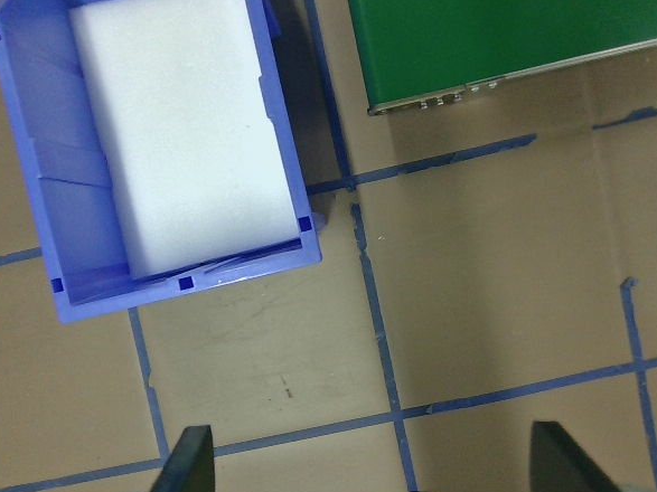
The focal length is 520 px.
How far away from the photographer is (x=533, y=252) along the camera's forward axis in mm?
496

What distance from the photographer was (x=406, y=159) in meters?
0.499

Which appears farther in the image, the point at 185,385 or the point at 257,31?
the point at 185,385

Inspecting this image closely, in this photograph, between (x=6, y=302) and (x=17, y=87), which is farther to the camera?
(x=6, y=302)

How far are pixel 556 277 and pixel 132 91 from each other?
1.431ft

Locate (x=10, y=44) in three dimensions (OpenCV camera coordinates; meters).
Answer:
(-0.241, -0.153, 0.392)

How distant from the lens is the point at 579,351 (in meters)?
0.498

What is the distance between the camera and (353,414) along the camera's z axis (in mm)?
516

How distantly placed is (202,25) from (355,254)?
25.5cm

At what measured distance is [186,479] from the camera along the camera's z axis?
11.5cm

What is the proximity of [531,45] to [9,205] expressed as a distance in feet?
1.688

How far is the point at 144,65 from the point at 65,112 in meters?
0.085

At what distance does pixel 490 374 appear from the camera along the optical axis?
19.88 inches

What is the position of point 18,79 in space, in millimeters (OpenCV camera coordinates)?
(-234, -125, 391)

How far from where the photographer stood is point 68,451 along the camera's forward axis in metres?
0.536

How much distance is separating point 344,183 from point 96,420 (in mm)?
352

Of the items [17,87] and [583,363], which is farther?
[583,363]

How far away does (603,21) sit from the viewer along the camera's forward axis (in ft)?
1.357

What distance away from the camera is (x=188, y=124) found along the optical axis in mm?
478

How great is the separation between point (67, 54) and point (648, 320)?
594 millimetres

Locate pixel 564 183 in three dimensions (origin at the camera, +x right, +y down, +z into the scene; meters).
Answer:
(0.224, -0.059, 0.491)
